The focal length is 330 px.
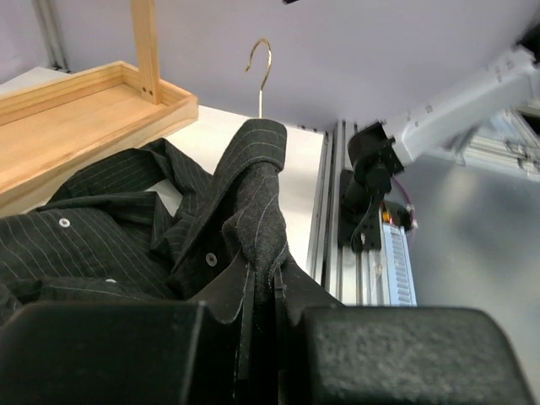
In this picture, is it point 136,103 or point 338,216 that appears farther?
point 136,103

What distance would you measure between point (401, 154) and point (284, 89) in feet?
1.352

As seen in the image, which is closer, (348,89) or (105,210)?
(105,210)

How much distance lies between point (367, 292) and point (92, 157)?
47.7cm

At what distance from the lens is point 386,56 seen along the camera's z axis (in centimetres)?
70.7

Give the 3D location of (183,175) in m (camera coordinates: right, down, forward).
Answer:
(-0.136, -0.046, 0.511)

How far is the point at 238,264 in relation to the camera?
112 millimetres

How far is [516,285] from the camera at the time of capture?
1.719 ft

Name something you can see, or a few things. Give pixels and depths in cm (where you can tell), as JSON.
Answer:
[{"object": "metal hook", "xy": [269, 61]}, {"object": "black pinstriped shirt", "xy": [101, 245], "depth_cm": 37.5}]

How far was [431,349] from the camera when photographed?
0.103 ft

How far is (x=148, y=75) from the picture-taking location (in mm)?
690

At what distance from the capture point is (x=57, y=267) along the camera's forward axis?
1.071ft

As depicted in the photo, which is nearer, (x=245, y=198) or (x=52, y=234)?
(x=245, y=198)

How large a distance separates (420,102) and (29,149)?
0.802m

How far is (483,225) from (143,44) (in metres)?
0.749

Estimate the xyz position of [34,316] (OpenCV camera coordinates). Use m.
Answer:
(-0.024, 0.011, 0.033)

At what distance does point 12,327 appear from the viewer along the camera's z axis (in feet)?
0.108

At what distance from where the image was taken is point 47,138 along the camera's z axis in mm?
589
